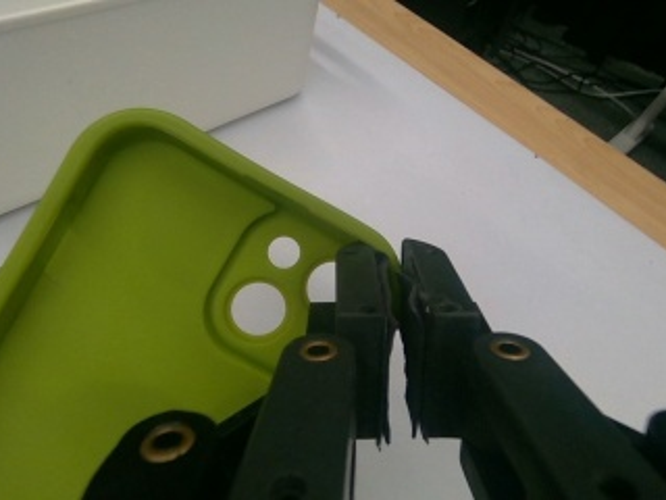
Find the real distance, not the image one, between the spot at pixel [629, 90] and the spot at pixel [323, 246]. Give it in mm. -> That's roughly 1976 millimetres.
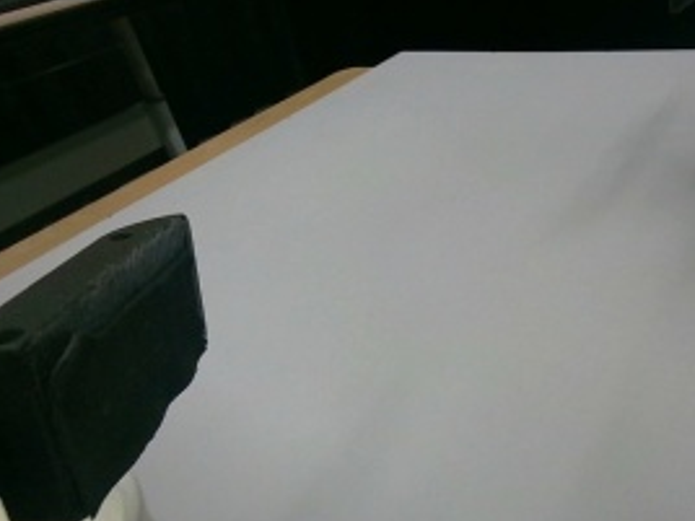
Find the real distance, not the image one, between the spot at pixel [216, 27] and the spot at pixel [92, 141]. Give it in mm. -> That's roughly 889 millimetres.
